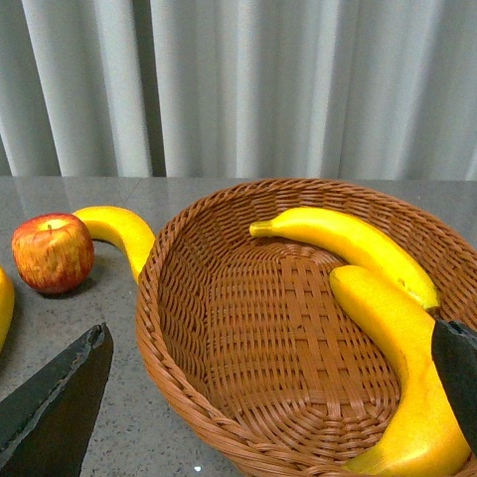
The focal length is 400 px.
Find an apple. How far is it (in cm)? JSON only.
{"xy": [52, 245], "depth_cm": 34.6}
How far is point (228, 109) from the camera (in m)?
0.613
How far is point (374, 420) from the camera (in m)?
0.245
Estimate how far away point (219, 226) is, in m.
0.407
